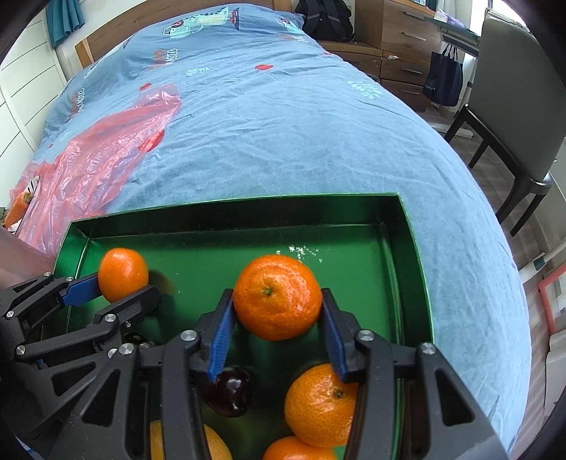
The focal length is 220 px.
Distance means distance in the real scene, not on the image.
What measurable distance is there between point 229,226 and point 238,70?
0.422 meters

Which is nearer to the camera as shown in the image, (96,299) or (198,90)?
(96,299)

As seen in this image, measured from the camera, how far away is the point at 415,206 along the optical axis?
14.7 centimetres

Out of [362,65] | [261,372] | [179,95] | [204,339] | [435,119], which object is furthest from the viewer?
[435,119]

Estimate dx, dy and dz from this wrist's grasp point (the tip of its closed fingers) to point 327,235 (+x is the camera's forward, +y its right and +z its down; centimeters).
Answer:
(1.6, 3.3, -3.7)

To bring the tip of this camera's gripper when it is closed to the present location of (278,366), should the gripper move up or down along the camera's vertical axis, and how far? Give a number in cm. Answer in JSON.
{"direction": "down", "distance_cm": 3.7}

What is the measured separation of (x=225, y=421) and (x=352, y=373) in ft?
0.291

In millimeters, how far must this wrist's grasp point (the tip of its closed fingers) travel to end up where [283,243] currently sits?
37

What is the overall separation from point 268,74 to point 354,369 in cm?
45.4

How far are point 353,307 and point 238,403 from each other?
8.5 cm

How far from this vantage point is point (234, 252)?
0.148m

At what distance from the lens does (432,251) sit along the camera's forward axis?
12.6 cm

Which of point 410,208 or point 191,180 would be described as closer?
point 410,208

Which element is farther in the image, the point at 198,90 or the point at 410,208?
the point at 198,90

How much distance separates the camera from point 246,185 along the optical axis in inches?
6.90

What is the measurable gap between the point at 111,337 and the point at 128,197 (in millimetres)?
159

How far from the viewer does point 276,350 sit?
113mm

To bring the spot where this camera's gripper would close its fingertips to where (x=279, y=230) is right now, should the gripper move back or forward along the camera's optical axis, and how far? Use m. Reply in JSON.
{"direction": "forward", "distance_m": 0.023}

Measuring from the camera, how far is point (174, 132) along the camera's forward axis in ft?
0.795

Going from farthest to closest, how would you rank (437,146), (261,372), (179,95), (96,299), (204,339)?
(179,95), (437,146), (96,299), (261,372), (204,339)

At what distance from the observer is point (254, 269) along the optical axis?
102 mm

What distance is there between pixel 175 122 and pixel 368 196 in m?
0.281

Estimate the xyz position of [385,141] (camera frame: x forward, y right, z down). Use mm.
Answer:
(194, 115, -102)

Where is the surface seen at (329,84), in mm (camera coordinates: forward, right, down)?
(293, 87, -257)

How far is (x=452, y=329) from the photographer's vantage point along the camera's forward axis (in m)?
0.096

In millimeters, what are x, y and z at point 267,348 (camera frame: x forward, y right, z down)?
(115, -6, 64)

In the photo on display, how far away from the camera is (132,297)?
0.359 ft
